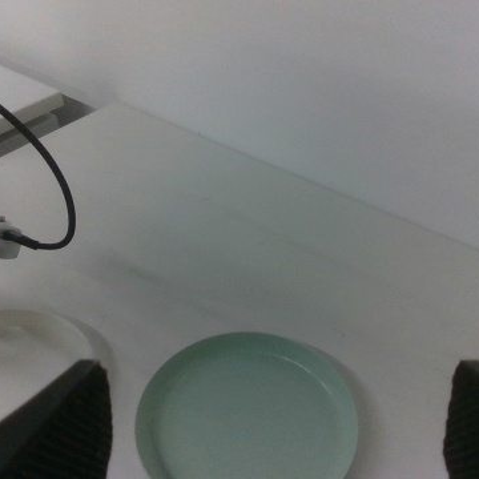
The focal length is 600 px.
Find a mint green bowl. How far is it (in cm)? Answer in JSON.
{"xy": [246, 414], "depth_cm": 52.5}
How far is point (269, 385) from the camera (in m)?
0.549
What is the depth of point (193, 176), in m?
0.816
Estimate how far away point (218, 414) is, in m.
0.524
